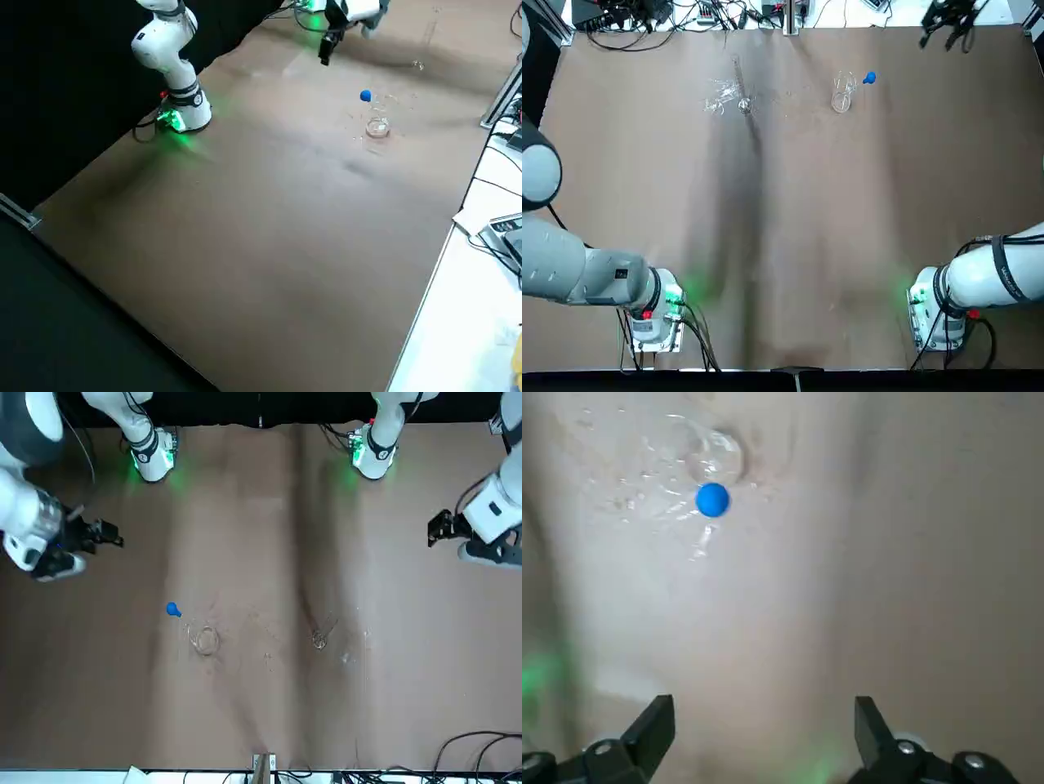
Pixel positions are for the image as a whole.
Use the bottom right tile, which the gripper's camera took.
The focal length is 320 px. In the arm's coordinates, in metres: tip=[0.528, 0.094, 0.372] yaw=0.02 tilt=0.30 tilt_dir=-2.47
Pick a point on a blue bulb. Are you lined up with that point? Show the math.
Blue bulb: pixel (714, 501)
Going straight down, the gripper lands at: (834, 557)
Error right in the image ≈ -0.120 m
Error up in the image ≈ 0.090 m
Image right, in the arm's axes = (cos(yaw), sin(yaw)) = (cos(0.02), sin(0.02)) = (1.000, 0.020)
Image up, in the arm's axes = (-sin(yaw), cos(yaw)) = (-0.020, 1.000)
Move = error right · image right + error up · image up = -0.120 · (1.000, 0.020) + 0.090 · (-0.020, 1.000) = (-0.122, 0.088) m
New position = tip + move = (0.528, 0.094) + (-0.122, 0.088) = (0.406, 0.182) m
Distance to move = √((-0.122)² + 0.088²) = 0.150 m
Lined up (within 0.02 m)? 0.150 ≥ 0.02, so no
